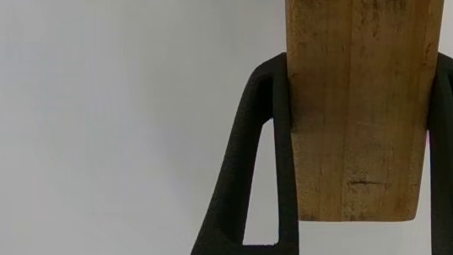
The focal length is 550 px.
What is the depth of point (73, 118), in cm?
26.8
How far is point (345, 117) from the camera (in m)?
0.12
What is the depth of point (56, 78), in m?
0.26
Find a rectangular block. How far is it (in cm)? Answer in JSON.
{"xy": [370, 127], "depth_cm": 12.2}
